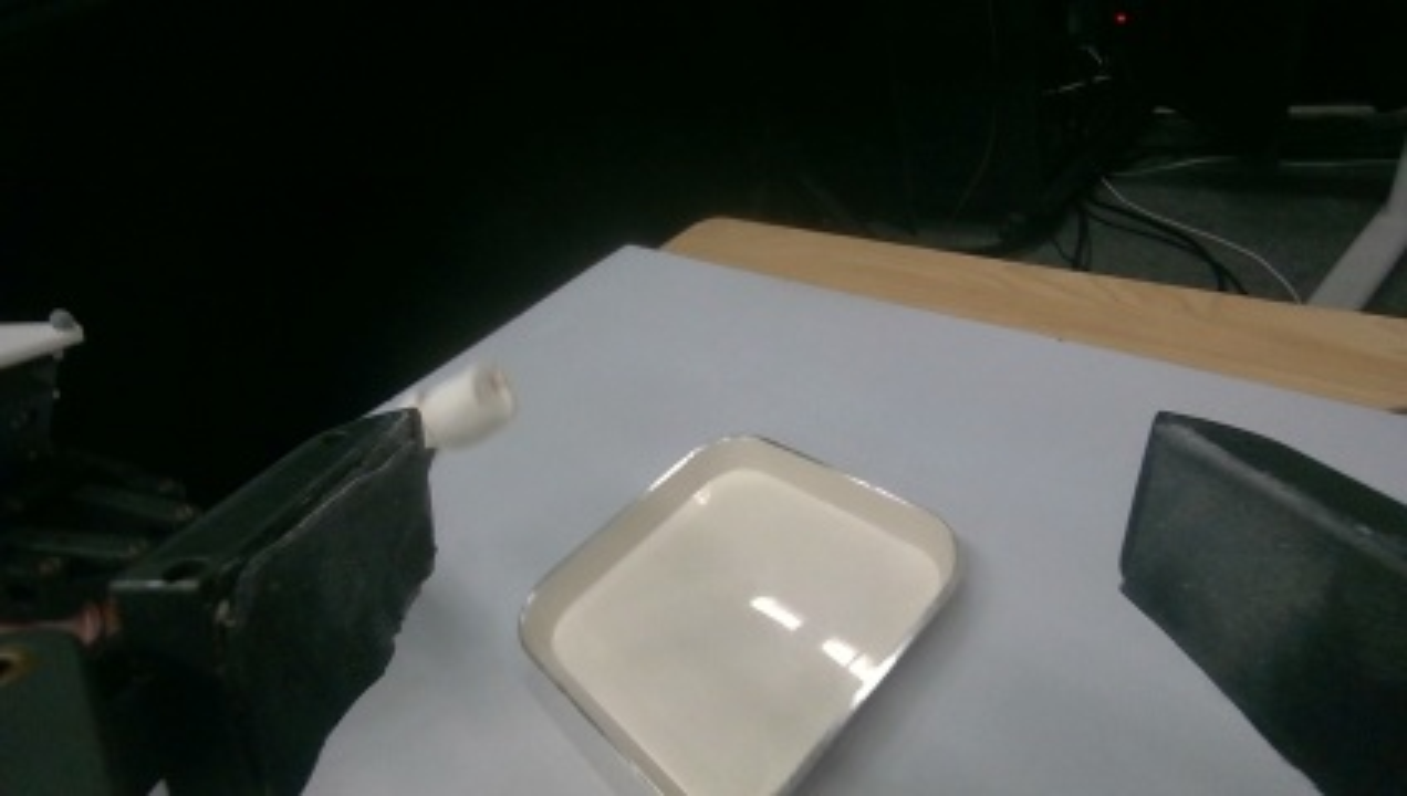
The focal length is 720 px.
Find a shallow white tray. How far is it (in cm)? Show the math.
Location: (731, 615)
Edge pixels: (610, 741), (866, 485)
Size in the image = √((866 - 610)² + (741 - 485)²) = 362 px
Actual size ≈ 14.9 cm
Distance from the camera = focal length · actual size / size in the image = 720 · 14.9 / 362 = 29.6 cm
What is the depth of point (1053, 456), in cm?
32.5
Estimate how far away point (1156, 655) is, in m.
0.243
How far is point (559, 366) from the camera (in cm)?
52.9
